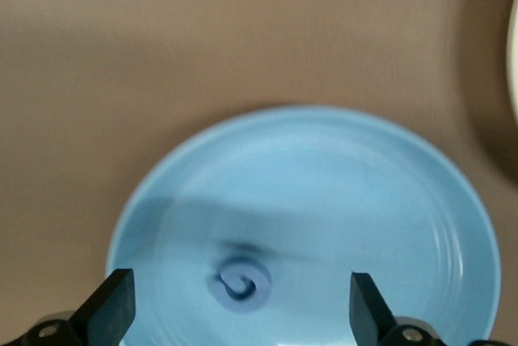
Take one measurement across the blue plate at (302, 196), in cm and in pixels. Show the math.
True span ≈ 18.2 cm
Edge pixels: (113, 240), (495, 240)
Span in pixels = 495 - 113 = 382 px
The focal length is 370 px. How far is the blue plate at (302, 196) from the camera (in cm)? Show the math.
Depth = focal length * true span / span in pixels = 370 * 18.2 / 382 = 17.6 cm
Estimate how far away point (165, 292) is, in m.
0.20
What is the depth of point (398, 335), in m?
0.10
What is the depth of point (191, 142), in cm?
16.2
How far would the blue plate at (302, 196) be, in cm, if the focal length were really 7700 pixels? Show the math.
Depth = focal length * true span / span in pixels = 7700 * 18.2 / 382 = 366.9 cm
